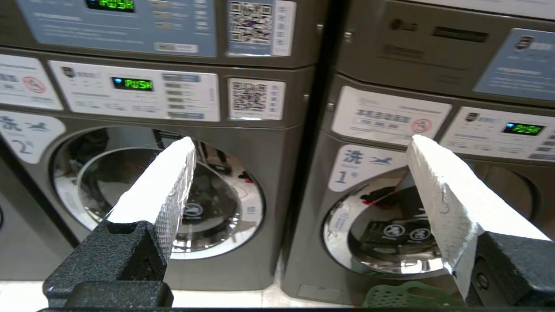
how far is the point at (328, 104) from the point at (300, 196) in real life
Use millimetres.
313 mm.
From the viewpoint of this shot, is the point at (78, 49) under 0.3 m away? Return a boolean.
False
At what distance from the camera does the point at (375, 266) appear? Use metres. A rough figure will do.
0.89 m.
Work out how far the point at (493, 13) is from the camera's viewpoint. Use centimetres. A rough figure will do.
40 cm.
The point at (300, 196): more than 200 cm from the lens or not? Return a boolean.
False
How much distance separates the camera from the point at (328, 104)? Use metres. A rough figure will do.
0.56 m.
